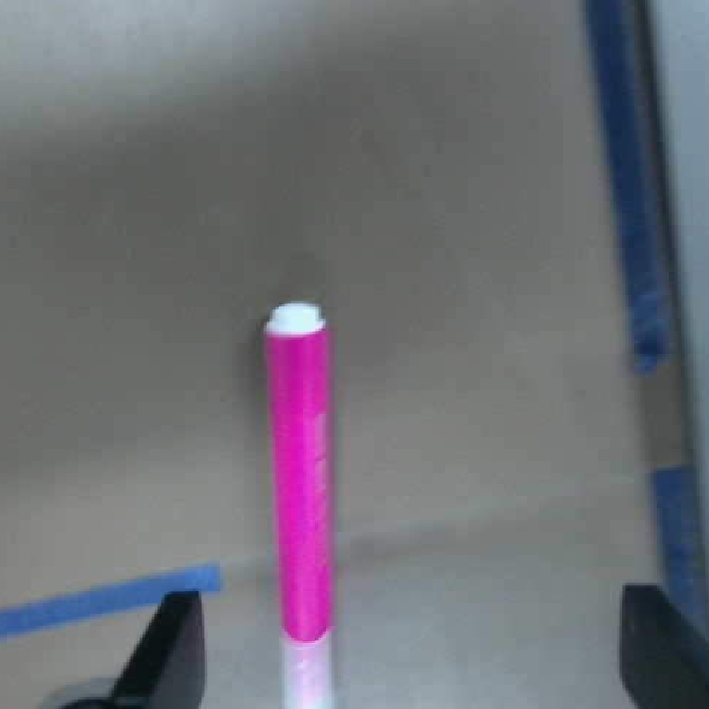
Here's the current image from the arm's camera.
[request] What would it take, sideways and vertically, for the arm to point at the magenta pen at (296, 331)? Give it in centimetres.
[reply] left 2.8 / up 6.1
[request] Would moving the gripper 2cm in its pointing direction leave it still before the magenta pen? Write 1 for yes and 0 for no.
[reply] 1
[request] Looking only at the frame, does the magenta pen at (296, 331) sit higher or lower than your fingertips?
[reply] higher
